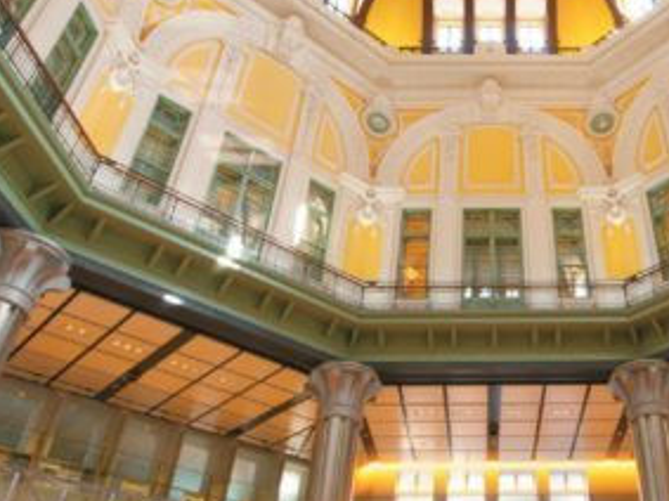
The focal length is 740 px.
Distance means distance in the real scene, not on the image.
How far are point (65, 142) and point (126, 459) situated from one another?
868cm

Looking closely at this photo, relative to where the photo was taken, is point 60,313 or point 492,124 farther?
point 492,124

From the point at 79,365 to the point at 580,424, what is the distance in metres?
11.9

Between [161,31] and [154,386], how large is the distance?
8078 mm

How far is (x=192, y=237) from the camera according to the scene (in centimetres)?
1450

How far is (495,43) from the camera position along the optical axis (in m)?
21.1

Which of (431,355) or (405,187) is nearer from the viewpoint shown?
(431,355)

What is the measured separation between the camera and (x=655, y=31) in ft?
59.3

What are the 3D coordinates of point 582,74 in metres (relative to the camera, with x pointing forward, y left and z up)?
(19.42, -6.83, 4.87)

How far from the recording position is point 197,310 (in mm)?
14731

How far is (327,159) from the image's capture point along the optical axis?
762 inches

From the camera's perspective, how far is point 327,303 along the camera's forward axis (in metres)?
15.7

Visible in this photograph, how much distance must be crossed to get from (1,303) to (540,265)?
11.3 meters

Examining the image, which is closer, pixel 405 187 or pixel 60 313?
pixel 60 313

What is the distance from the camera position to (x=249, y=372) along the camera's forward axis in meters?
17.2

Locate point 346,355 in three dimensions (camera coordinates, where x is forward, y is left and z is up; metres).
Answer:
(16.27, -0.34, -2.23)

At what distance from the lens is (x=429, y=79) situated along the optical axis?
20.4m

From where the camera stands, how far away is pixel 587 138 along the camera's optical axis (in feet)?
63.4

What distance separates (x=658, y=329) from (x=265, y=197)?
938cm

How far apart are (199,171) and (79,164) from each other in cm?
304

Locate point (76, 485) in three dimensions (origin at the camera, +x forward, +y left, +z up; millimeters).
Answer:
(16095, 4854, -4567)
